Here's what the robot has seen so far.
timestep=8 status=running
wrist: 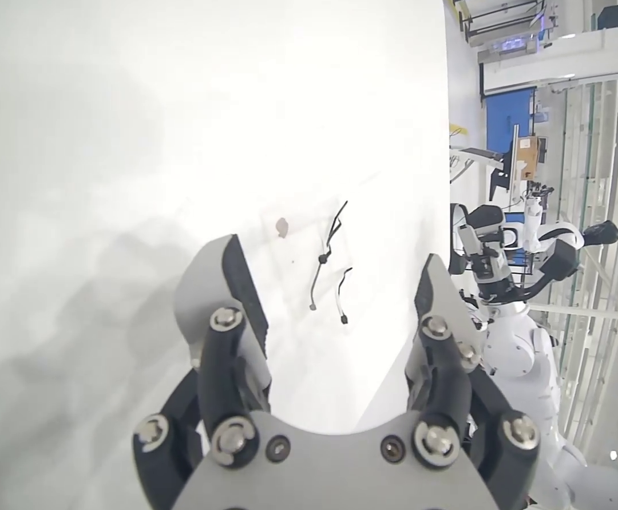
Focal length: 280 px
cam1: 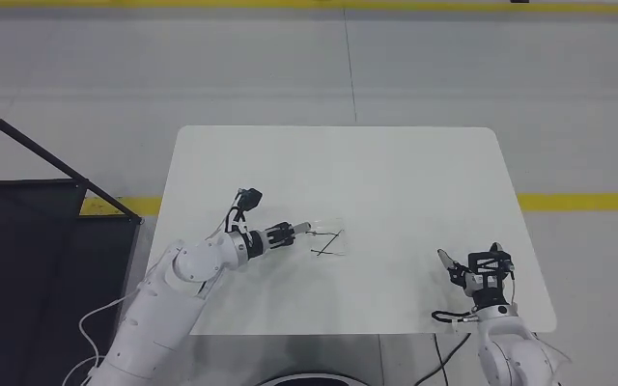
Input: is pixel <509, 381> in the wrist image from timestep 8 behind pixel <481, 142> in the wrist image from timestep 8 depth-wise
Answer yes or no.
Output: no
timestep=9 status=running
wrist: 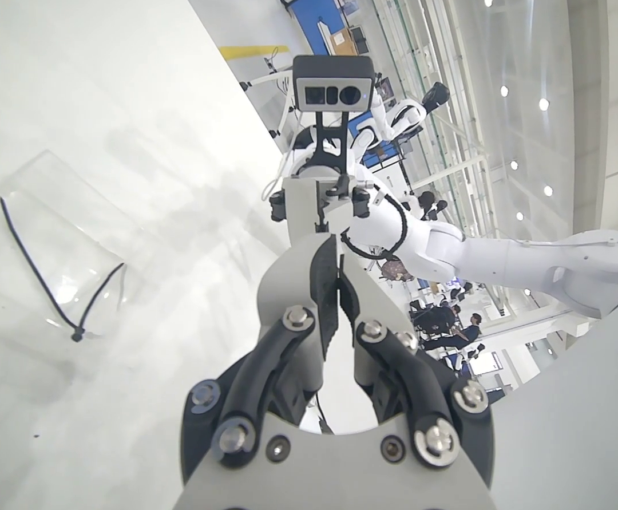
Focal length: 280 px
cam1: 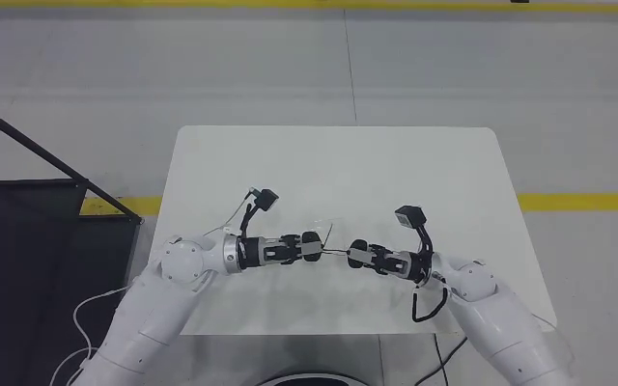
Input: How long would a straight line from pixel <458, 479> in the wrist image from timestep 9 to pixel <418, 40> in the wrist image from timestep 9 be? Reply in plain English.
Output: A string stretched from pixel <458, 479> in the wrist image from timestep 9 to pixel <418, 40> in the wrist image from timestep 9 would measure 6288 millimeters.
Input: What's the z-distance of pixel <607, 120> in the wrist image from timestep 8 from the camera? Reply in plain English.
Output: Measured from the camera, pixel <607, 120> in the wrist image from timestep 8 is 3621 millimeters away.
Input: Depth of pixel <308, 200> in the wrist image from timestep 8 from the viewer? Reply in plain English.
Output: The range from the camera to pixel <308, 200> in the wrist image from timestep 8 is 212 millimeters.
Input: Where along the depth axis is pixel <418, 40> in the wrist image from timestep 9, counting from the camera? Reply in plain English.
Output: Measured from the camera, pixel <418, 40> in the wrist image from timestep 9 is 4587 millimeters away.
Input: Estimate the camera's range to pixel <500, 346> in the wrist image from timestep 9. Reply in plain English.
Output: Pixel <500, 346> in the wrist image from timestep 9 appears at a camera distance of 4526 millimeters.
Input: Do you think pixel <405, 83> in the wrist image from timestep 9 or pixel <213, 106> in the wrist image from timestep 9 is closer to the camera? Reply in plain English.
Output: Of pixel <405, 83> in the wrist image from timestep 9 and pixel <213, 106> in the wrist image from timestep 9, nearest the camera position is pixel <213, 106> in the wrist image from timestep 9.
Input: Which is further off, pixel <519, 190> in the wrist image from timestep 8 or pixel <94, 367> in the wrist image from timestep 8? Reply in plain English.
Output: Of the pair pixel <519, 190> in the wrist image from timestep 8 and pixel <94, 367> in the wrist image from timestep 8, the one farther out is pixel <519, 190> in the wrist image from timestep 8.
